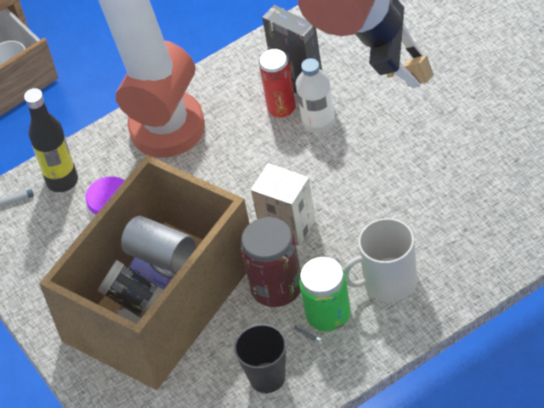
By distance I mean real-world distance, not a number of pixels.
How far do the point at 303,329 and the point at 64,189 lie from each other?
545 mm

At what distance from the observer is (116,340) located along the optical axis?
9.262 ft

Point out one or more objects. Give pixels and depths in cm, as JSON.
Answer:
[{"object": "can", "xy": [277, 83], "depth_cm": 313.1}, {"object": "box", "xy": [285, 200], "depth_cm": 294.1}]

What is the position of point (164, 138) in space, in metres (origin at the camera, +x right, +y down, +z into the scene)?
(-0.193, -0.117, 3.167)

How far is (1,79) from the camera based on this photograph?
173.40 inches

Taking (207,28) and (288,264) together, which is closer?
(288,264)

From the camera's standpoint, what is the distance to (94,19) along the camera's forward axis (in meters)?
4.68

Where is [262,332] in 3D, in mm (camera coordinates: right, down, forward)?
(-16, 207, 2834)

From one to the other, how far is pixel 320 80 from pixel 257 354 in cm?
52.4

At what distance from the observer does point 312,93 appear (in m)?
3.10

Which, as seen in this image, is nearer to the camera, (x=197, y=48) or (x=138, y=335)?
(x=138, y=335)

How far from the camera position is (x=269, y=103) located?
3182 millimetres

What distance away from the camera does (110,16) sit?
2954mm

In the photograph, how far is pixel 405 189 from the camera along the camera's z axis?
3076mm

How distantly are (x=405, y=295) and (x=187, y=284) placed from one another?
1.223ft

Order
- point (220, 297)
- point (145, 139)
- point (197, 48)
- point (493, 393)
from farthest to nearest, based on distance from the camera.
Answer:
point (197, 48) > point (493, 393) > point (145, 139) > point (220, 297)

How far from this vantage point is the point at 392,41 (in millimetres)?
2716

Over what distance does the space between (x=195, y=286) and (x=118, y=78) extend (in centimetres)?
176.0
